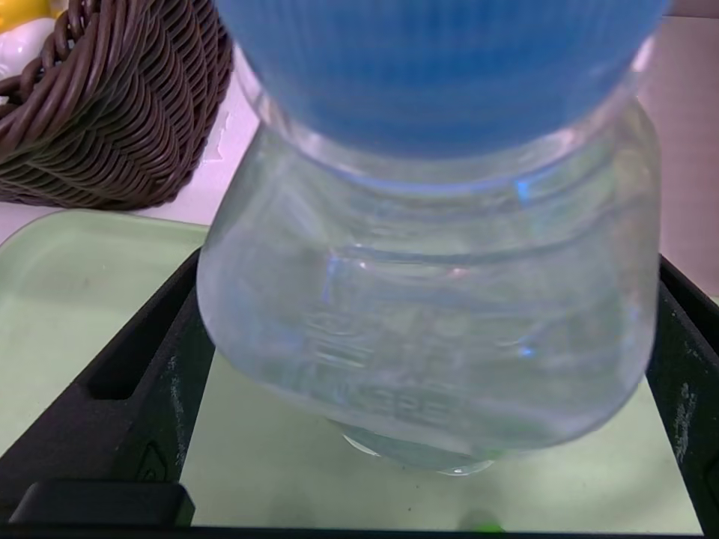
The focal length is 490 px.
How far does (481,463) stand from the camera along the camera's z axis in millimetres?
168

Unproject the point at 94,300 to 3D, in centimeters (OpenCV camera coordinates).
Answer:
(-11.9, 1.4, 22.3)

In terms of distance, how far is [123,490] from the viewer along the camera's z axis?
0.063m

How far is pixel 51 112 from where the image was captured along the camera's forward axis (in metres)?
0.136

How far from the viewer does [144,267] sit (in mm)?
228

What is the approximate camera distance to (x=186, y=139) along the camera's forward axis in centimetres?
22.8

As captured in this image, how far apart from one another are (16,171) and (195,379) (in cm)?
12.6

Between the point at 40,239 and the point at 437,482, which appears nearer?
the point at 437,482

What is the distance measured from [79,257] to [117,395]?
0.576 ft

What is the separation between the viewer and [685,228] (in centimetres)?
21.1

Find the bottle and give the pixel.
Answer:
[427, 321]

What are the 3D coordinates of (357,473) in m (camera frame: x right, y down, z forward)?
(-0.001, 0.075, 0.178)

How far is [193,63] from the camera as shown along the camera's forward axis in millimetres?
216

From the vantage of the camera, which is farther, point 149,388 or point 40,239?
point 40,239

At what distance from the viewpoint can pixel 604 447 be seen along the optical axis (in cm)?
17.3

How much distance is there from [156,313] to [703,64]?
0.949 ft

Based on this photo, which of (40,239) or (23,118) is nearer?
(23,118)
